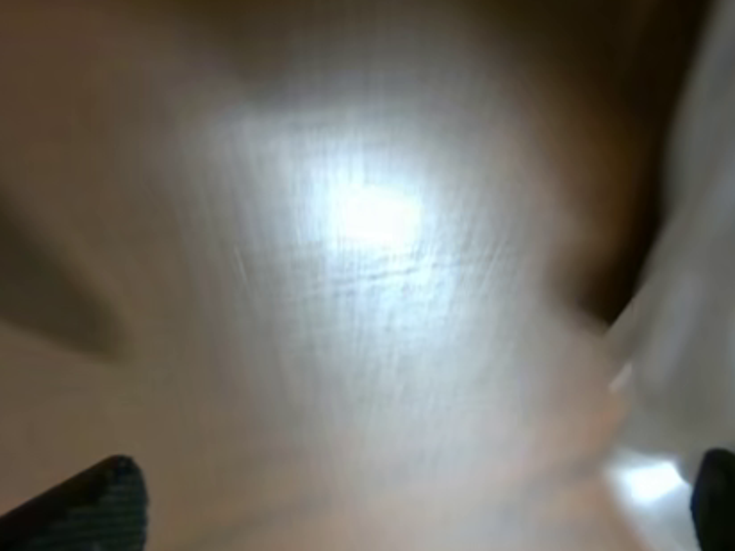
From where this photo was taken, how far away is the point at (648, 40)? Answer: Roughly 3.2 in.
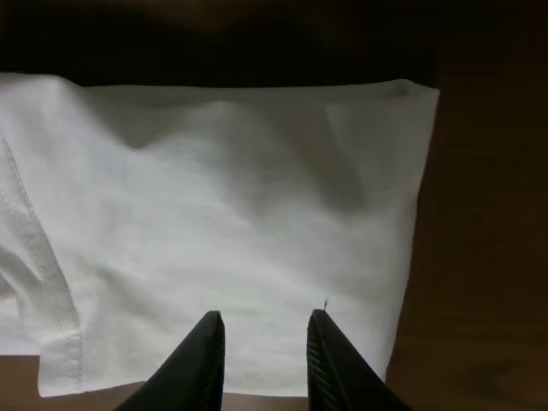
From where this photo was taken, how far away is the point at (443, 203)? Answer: Roughly 6.7 in.
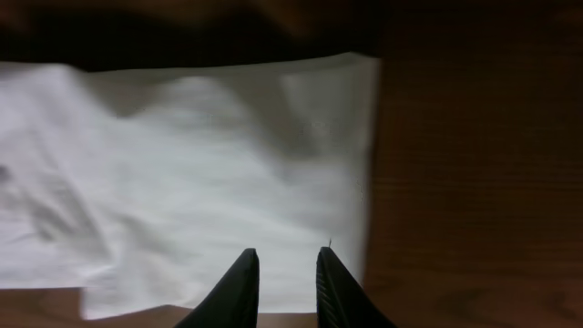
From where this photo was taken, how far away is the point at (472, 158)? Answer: Roughly 6.6 in.
